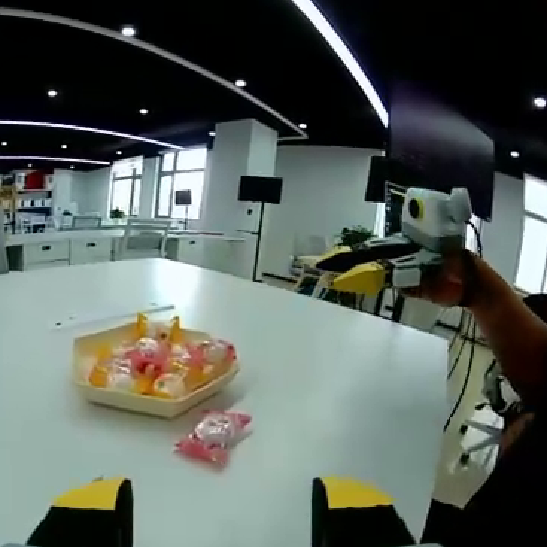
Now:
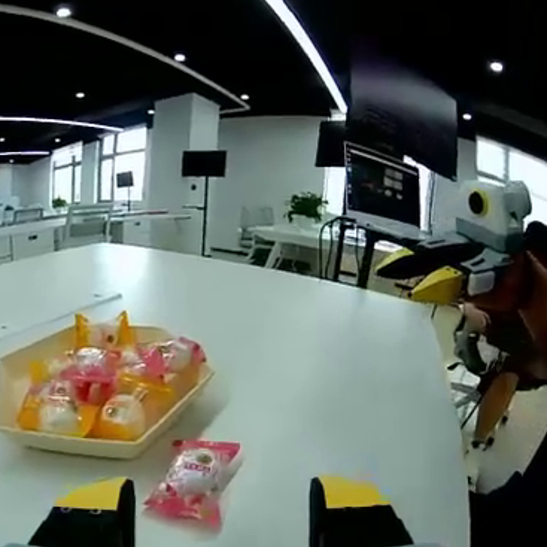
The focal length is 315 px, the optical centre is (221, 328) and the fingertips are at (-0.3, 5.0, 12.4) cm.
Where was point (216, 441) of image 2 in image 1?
[234, 412]
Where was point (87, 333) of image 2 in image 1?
[145, 329]
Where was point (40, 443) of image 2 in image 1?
[104, 398]
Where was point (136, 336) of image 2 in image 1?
[185, 336]
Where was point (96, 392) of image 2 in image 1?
[150, 370]
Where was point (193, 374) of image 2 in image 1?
[225, 367]
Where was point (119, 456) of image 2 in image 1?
[161, 414]
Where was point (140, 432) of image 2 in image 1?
[181, 395]
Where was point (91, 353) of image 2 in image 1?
[149, 342]
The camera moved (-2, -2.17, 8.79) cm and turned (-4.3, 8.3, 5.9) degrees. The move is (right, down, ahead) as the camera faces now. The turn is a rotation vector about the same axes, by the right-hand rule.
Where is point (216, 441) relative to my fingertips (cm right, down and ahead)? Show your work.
In image 1: (234, 412)
Lens distortion: small
Without the rotation = (234, 412) rotated by (4.3, -8.3, -5.9) degrees = (196, 388)
Parallax in y = 388 - 441 = -53 px
Pixels from centre = 388 - 328 = 60 px
Depth = (focal length * move down - pixels from centre * move ahead) / parallax = (315 * (-2.17) - 60 * 8.79) / (-53) = (-683.55 - 527.4) / (-53) = -1210.95 / (-53) = 22.8 cm
Right of the camera ≈ -0.4 cm
Down from the camera ≈ 8.6 cm
Offset = (right, down, depth) - fingertips = (-0.4, 8.6, 22.8) - (-0.3, 5.0, 12.4) = (-0.1, 3.6, 10.4) cm
Would closing now pinch that exact spot? no
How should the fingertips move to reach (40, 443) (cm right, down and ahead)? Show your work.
In image 1: (104, 398)
Lens distortion: too large to triangulate
Depth by eye ≈ 19.2 cm
Right of the camera ≈ -13.2 cm
Down from the camera ≈ 8.4 cm
Offset = (right, down, depth) - fingertips = (-13.2, 8.4, 19.2) - (-0.3, 5.0, 12.4) = (-12.9, 3.4, 6.8) cm
Would closing now pinch that exact spot? no
